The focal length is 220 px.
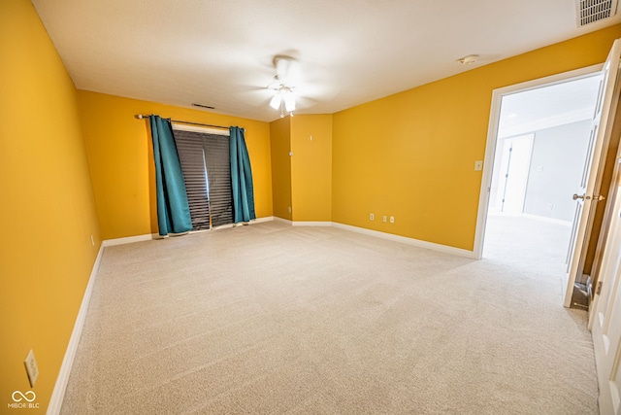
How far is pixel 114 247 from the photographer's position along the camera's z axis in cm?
358

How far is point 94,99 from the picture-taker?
332 cm

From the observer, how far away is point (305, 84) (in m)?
3.10

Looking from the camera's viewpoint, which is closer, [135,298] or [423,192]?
[135,298]

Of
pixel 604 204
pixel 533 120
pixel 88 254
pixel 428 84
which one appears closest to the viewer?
pixel 604 204

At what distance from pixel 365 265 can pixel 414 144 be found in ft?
6.67

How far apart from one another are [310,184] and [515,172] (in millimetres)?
5893

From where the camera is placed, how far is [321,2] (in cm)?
164

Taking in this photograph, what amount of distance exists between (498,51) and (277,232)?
4034 millimetres

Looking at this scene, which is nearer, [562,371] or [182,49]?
[562,371]

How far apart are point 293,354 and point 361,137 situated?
367 centimetres

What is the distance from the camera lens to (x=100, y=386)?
1.23 m

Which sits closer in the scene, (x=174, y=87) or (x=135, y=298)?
(x=135, y=298)

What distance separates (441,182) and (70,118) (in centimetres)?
470

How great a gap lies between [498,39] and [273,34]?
7.06 ft

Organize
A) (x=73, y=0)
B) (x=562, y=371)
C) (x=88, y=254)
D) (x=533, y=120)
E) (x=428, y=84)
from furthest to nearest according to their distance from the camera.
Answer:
(x=533, y=120), (x=428, y=84), (x=88, y=254), (x=73, y=0), (x=562, y=371)

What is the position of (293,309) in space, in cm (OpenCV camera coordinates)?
(-15, 89, 193)

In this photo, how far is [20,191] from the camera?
3.83ft

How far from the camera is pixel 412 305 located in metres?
1.96

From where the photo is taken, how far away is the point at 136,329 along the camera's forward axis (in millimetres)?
1689

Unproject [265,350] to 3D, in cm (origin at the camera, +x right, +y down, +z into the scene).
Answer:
(-30, 96, 149)

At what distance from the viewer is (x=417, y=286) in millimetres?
2297

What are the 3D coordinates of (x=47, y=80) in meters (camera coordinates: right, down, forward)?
(-2.19, -1.05, 1.83)
